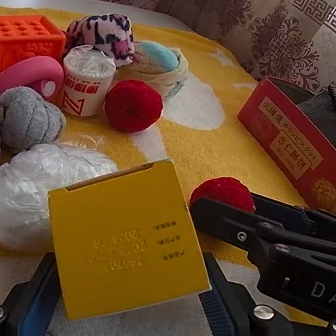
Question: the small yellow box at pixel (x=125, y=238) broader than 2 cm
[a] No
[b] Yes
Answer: b

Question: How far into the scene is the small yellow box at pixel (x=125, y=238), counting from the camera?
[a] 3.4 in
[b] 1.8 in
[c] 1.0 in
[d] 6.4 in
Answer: a

